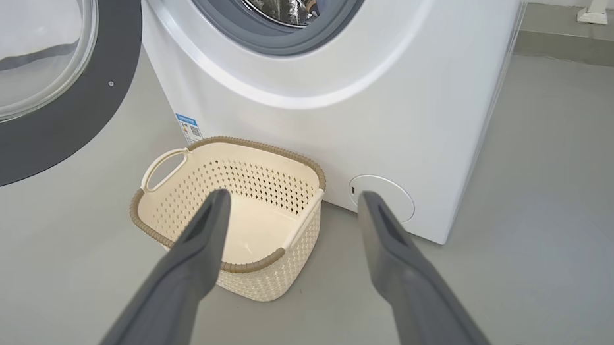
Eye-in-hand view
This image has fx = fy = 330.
(1) Depth of the point at (369, 83) from the viewer?
Solution: Approximately 37.1 cm
(2) how far away is the point at (486, 80) from the camera in this shot
Solution: Approximately 30.0 cm
(3) Estimate the camera's range to the point at (201, 190).
Solution: Approximately 58.7 cm
